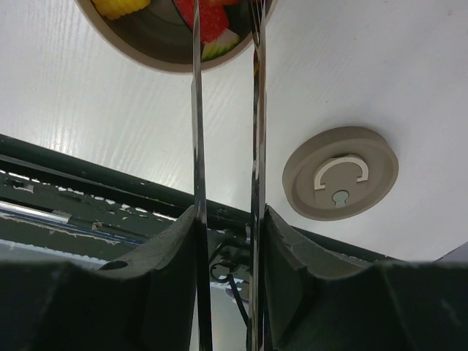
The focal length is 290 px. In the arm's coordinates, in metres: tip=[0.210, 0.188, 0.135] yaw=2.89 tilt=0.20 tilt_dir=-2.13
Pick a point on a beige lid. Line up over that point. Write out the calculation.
Beige lid: pixel (344, 170)
Spot straight below the gripper: (222, 102)
Gap right in the picture ≈ 0.120 m
Gap up in the picture ≈ -0.068 m
Picture right, in the arm's axes = (cos(yaw), sin(yaw)) = (cos(2.89), sin(2.89)) = (-0.969, 0.249)
Picture up, in the arm's axes = (-sin(yaw), cos(yaw)) = (-0.249, -0.969)
Move = gap right · picture right + gap up · picture up = 0.120 · (-0.969, 0.249) + (-0.068) · (-0.249, -0.969) = (-0.099, 0.096) m
Goal = tip + move = (0.210, 0.188) + (-0.099, 0.096) = (0.111, 0.284) m
Distance to move = √((-0.099)² + 0.096²) = 0.138 m
Already lined up (within 0.02 m)? 0.138 ≥ 0.02, so no
